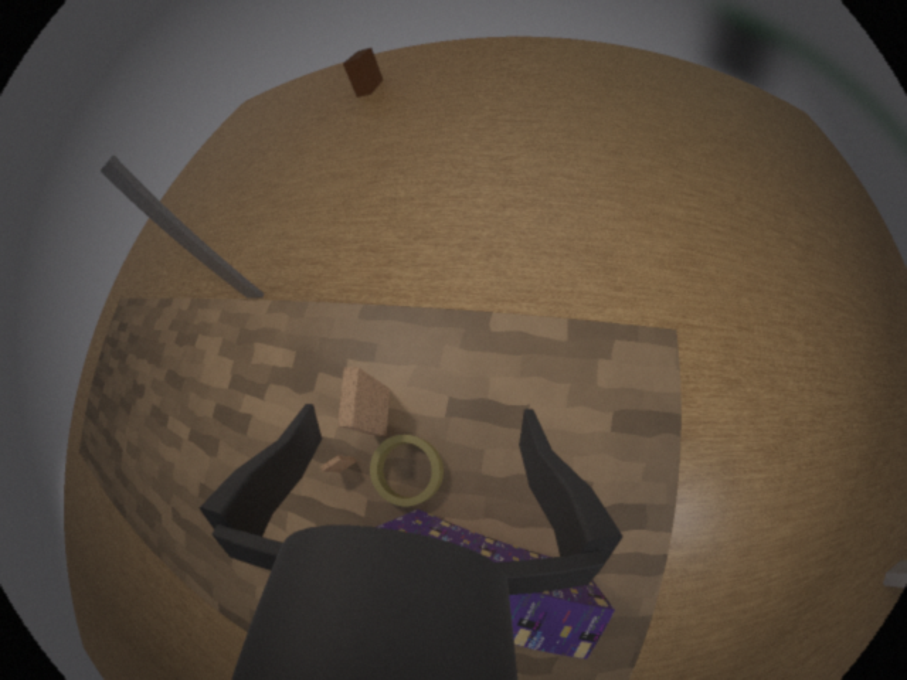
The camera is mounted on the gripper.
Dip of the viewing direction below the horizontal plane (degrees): 66
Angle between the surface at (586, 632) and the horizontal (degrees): 0
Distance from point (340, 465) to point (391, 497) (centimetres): 8.5
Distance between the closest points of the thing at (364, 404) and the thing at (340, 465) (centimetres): 4.5
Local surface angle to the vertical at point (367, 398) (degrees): 0
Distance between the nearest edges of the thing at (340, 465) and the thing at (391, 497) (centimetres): 3.3
